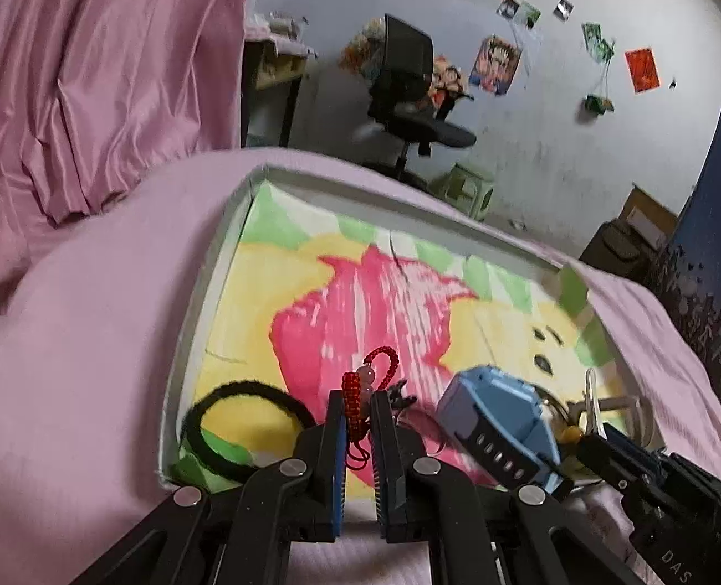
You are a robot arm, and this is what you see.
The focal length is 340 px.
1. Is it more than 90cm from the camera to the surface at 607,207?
Yes.
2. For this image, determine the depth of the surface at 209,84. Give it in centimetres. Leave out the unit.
63.4
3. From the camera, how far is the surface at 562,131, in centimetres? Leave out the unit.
177.4
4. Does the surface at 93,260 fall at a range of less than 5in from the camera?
No.
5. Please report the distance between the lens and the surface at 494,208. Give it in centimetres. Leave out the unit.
214.8
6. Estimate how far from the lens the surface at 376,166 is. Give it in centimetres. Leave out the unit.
186.3
